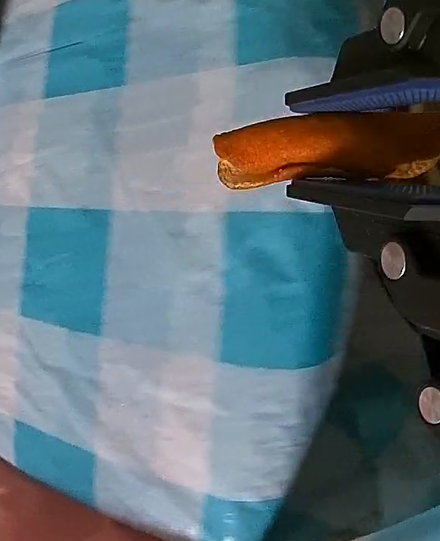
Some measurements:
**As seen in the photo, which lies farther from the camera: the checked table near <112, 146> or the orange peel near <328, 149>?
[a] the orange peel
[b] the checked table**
b

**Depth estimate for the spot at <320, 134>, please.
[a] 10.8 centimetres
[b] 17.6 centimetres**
a

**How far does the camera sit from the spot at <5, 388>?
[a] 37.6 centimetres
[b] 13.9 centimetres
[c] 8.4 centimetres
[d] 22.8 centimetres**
d

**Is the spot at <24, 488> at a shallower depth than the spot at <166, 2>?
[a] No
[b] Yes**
a

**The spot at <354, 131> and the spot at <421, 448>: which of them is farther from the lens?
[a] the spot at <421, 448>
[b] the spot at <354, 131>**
a

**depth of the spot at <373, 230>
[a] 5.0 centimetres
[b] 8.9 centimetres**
b

